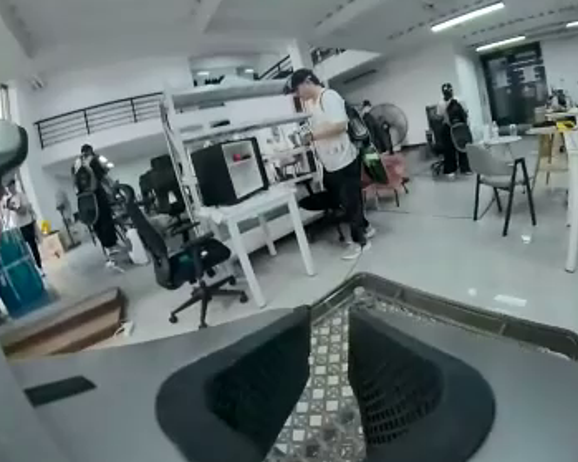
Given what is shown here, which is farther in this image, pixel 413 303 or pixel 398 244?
pixel 398 244

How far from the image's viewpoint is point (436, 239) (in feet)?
6.486

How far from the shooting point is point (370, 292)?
705 mm

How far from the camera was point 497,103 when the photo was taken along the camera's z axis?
3.780 m

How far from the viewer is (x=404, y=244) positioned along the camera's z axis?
209.5cm

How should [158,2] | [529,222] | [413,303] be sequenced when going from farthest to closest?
1. [158,2]
2. [529,222]
3. [413,303]

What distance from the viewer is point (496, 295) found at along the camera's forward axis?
1181 millimetres

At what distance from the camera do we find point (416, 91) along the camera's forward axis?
420.5 cm

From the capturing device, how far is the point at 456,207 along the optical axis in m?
2.368

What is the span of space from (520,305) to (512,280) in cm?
23.6

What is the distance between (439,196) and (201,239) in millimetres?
2797

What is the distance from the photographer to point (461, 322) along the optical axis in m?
0.489

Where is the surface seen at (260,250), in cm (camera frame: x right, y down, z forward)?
(-32.3, 22.9, 290.7)

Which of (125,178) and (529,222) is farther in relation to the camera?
(125,178)

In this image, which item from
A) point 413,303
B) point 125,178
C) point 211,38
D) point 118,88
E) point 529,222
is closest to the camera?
point 413,303

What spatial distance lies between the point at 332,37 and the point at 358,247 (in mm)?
3490

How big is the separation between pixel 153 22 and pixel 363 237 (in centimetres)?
332.4

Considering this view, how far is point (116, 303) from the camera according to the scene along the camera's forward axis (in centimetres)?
233.7

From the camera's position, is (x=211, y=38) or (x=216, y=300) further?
(x=211, y=38)

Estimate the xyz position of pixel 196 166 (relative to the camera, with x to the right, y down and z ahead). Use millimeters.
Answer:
(-740, -488, 1911)

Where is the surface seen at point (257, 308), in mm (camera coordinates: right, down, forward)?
(-244, 590, 1916)

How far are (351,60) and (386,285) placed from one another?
5.501 m

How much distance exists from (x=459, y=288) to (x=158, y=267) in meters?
2.057
